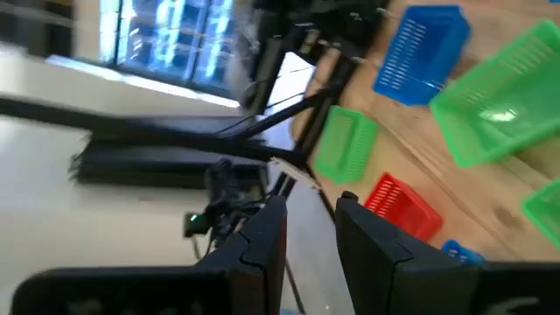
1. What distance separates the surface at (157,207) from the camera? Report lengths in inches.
About 106.1 in.
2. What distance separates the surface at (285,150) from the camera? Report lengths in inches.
About 30.8 in.
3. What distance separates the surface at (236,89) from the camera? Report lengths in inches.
About 52.1 in.
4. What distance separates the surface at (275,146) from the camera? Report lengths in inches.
About 30.6 in.
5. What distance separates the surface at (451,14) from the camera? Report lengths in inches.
About 16.5 in.
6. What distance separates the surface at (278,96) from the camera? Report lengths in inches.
About 42.2 in.
